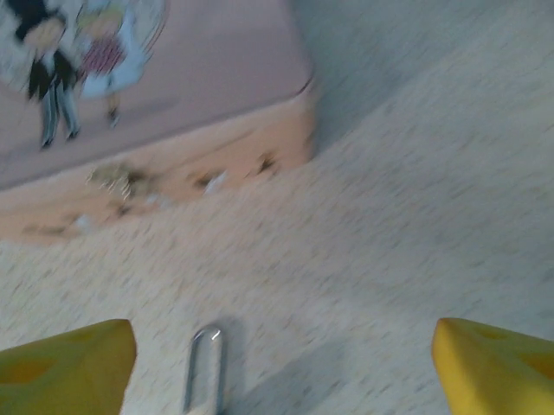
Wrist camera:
Straight-line distance, the point at 426,335 to the tin seen at 173,78, in cm?

21.4 centimetres

How much distance separates the camera from the padlock seen at 204,367, in cm?

21.9 centimetres

Taking the point at 516,360 as the reference, how far behind it is the point at 442,188 in depth, in cm?

17.1 centimetres

Can you tell if the point at 426,335 is closer to the camera than the point at 480,60? Answer yes or no.

yes

What's the camera's distance to the tin seen at 173,78, in cm?

18.2 centimetres

